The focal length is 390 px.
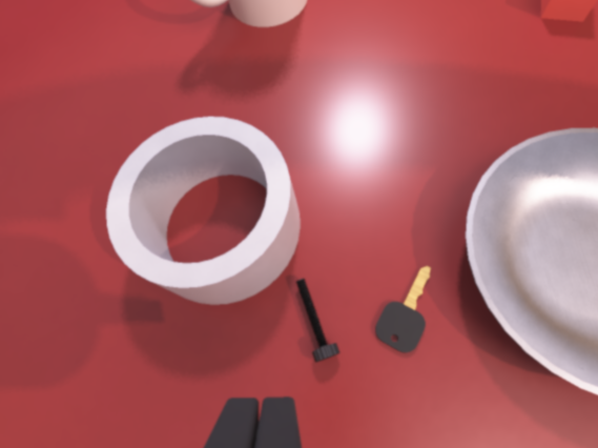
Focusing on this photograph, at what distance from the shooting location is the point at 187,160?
240 millimetres

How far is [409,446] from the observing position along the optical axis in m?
0.20

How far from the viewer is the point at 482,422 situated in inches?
7.75

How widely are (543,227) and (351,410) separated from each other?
15.2cm

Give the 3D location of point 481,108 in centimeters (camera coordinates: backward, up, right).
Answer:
(-26.3, 7.9, 12.6)

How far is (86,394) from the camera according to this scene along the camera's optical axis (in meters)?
0.22

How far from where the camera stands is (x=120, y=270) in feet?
0.82

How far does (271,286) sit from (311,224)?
1.82 inches

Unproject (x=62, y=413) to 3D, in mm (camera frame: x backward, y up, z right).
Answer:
(-221, -106, -133)

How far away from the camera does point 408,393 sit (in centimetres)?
20.5

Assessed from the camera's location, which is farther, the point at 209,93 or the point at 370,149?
the point at 209,93

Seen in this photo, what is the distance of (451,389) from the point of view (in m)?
0.20

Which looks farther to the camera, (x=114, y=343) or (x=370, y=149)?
(x=370, y=149)

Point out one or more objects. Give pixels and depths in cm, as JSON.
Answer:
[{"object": "key", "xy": [404, 319], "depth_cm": 21.6}, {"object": "bolt", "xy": [316, 325], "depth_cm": 21.4}, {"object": "bowl", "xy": [565, 255], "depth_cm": 21.8}]

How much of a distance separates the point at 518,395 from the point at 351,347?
88 mm

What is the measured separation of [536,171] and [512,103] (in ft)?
0.20

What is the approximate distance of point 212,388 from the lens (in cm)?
21.7
